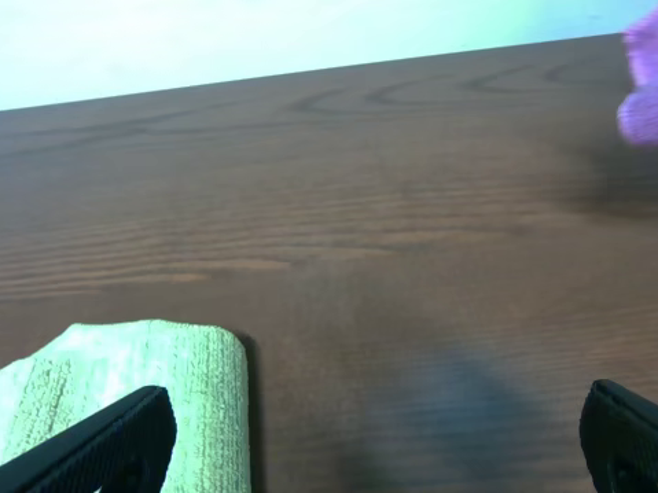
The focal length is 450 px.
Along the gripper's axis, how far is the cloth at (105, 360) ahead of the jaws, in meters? 0.112 m
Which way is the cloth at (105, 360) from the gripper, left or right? Left
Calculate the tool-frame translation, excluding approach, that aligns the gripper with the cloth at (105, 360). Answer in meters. Left by 0.138 m, down by 0.084 m
